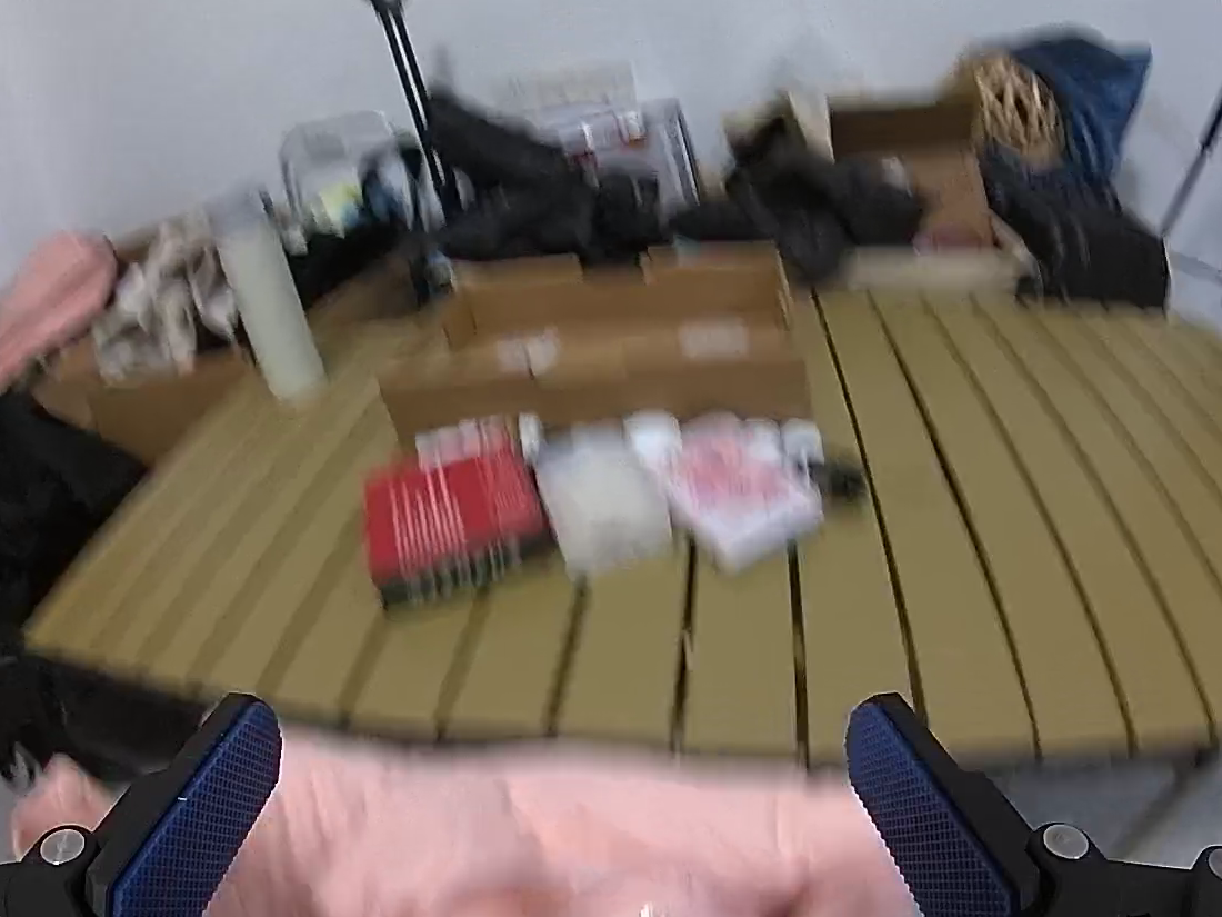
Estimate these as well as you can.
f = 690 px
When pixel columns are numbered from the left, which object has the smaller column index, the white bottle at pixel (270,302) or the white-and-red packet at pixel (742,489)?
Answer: the white bottle
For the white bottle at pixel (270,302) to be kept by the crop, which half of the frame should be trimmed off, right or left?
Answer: right
